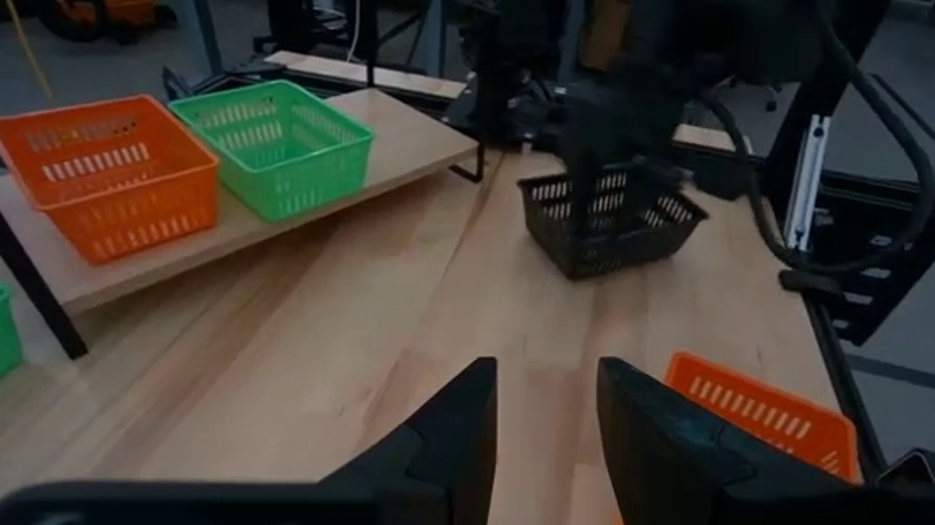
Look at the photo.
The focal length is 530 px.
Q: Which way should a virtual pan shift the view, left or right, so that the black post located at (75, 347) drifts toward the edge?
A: right
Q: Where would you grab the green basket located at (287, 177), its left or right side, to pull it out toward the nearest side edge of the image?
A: left
